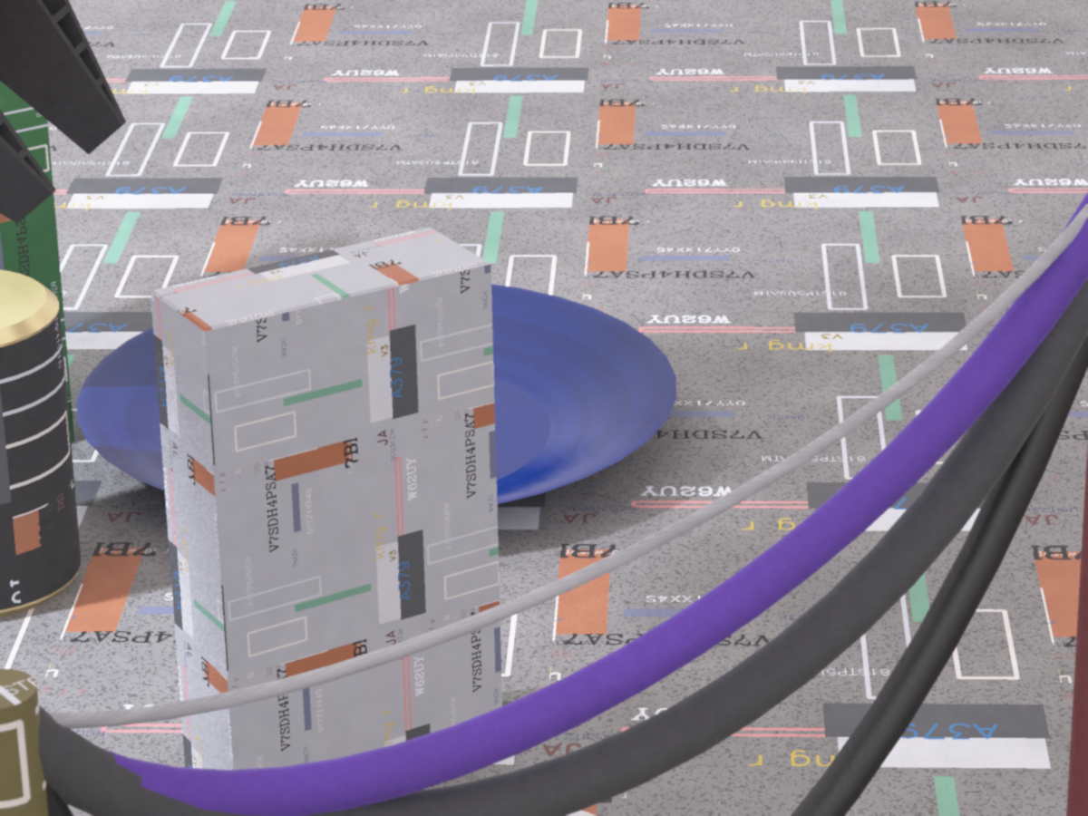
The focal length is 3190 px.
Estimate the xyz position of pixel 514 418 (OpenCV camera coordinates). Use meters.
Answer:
(-0.012, 0.004, 1.287)

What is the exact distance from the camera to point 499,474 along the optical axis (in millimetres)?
1238

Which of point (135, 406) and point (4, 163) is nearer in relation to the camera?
point (4, 163)

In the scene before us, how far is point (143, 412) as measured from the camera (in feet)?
4.19

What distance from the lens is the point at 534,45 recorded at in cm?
175.6

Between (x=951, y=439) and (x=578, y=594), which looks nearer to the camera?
(x=951, y=439)

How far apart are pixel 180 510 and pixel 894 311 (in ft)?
1.61

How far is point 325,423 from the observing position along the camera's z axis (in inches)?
38.32

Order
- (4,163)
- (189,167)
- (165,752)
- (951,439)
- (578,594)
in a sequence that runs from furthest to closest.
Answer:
(189,167)
(578,594)
(165,752)
(4,163)
(951,439)

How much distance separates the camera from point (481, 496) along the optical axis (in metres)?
1.01

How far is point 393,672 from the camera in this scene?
1020mm

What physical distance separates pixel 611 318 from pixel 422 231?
13.02 inches

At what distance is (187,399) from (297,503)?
48 millimetres

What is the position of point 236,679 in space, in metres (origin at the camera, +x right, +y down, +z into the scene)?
(-0.096, 0.084, 0.988)

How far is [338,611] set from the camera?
3.282 feet

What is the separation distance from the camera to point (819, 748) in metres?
1.05

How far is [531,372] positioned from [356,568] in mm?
334

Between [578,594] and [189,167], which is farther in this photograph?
[189,167]

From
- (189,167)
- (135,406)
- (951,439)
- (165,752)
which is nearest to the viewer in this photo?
(951,439)

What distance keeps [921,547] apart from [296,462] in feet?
1.03

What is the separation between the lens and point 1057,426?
2.353 ft

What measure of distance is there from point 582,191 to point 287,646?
1.913 ft

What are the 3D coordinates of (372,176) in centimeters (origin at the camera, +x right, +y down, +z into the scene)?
(-8.4, -11.4, 156.6)
